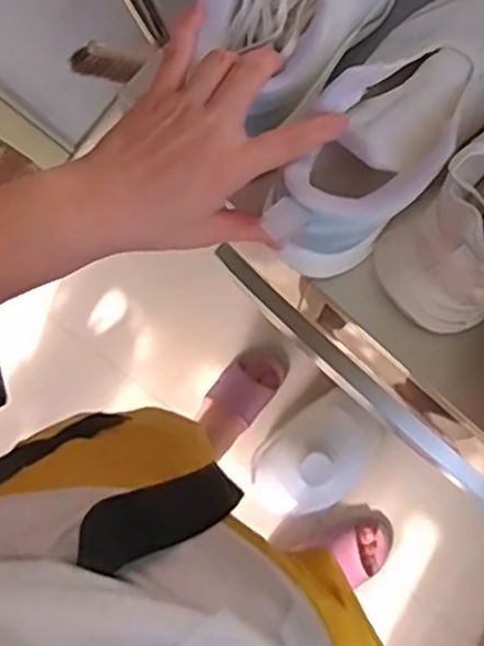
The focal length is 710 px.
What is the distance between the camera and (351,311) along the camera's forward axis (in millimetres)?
527

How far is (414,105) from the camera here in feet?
1.406

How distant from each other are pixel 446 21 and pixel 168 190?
0.757 ft

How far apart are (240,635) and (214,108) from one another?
26.0 centimetres

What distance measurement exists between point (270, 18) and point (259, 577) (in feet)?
1.098

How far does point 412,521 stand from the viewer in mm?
1246

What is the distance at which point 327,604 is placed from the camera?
56.6cm

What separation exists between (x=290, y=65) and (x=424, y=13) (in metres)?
0.120

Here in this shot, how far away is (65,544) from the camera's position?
394 millimetres

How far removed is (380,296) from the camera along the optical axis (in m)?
0.517

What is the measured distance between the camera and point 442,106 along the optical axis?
0.426 m

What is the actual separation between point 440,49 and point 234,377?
0.879 m

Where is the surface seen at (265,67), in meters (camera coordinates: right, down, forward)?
(0.013, -0.151, 0.396)

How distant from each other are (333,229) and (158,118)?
4.82 inches

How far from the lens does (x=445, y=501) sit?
1233mm

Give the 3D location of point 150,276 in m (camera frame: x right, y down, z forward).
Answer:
(-0.172, -0.099, 1.392)

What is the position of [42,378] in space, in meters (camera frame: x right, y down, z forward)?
(-0.346, 0.083, 1.347)

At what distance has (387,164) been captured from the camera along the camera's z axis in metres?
0.426
